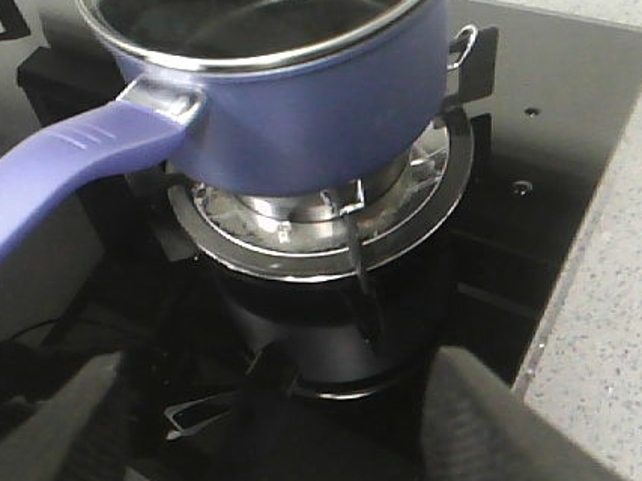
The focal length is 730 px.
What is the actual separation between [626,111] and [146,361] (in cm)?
29.4

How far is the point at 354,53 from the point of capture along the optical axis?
27.3cm

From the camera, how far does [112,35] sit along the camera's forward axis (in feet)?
0.966

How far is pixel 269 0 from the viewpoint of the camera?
11.36 inches

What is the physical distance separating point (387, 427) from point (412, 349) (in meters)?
0.040

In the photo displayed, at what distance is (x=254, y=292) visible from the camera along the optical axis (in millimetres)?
386

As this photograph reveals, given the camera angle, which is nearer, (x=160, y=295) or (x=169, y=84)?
(x=169, y=84)

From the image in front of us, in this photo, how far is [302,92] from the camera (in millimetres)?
283

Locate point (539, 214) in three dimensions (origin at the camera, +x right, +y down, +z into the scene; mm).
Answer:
(113, -14, 388)

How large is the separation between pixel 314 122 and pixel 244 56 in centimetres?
4.2

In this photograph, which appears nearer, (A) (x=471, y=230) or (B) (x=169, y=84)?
(B) (x=169, y=84)

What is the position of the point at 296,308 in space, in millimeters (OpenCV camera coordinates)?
(-12, 35, 376)

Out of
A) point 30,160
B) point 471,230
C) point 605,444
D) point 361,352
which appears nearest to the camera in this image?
point 30,160

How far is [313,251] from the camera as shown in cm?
38.4

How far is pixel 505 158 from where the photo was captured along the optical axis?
16.26 inches

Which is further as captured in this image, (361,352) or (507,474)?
(361,352)

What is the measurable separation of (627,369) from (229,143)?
20.1 cm

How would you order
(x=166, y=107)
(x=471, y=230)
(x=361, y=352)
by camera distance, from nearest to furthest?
(x=166, y=107) < (x=361, y=352) < (x=471, y=230)

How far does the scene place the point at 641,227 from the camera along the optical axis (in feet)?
1.246

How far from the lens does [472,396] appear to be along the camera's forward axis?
98mm

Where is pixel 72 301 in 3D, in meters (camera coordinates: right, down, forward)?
(-0.137, 0.033, 0.402)

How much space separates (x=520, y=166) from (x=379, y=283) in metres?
0.106

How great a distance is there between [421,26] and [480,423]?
0.223 m
